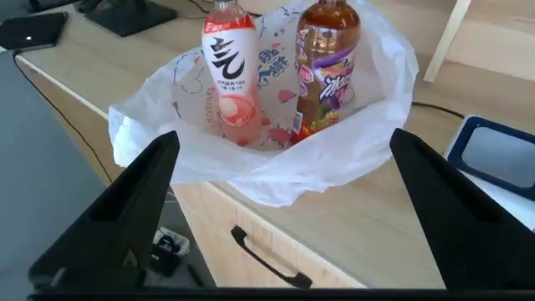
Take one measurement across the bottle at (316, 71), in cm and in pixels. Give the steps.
Real size: about 5.5 cm
Edge pixels: (298, 70), (351, 73)
Size in the image = sqrt((351 - 298)^2 + (73 - 70)^2) = 53 px
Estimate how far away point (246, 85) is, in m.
0.33
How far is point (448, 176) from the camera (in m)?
0.09
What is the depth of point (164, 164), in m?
0.10
